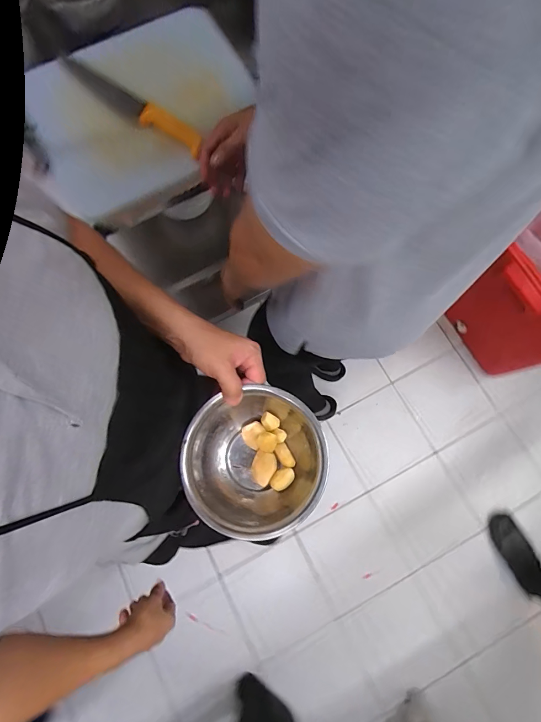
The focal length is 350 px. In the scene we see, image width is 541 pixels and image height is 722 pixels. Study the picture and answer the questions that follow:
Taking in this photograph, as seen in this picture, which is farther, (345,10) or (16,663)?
(16,663)

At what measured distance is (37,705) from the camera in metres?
0.37

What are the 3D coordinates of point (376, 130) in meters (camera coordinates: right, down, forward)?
(0.044, -0.095, 0.146)

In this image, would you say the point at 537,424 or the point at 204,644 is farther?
the point at 537,424

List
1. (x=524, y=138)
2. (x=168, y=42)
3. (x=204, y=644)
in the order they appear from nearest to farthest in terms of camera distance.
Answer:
1. (x=524, y=138)
2. (x=168, y=42)
3. (x=204, y=644)

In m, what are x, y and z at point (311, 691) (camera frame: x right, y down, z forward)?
(0.130, 1.057, 1.129)

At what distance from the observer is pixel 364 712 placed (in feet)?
3.65

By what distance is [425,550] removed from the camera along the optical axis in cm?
120.1

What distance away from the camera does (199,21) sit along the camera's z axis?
2.066 feet

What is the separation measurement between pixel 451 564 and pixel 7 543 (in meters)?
1.42

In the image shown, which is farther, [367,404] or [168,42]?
[367,404]

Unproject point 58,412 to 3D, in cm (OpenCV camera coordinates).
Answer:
(-14.2, 3.4, 23.5)

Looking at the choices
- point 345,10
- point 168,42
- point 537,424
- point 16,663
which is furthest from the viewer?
point 537,424

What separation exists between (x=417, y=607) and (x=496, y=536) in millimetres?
371

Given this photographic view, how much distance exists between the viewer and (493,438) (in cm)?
129.9

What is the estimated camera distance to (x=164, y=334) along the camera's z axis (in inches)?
16.80

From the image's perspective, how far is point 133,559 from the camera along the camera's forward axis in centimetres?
55.6

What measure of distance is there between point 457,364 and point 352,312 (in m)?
1.10

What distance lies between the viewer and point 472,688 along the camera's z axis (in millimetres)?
1133

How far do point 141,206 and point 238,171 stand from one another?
21.0 cm

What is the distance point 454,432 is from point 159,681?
1.31 m

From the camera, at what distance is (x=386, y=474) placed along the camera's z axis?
1.30 meters

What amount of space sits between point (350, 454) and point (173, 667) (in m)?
0.91
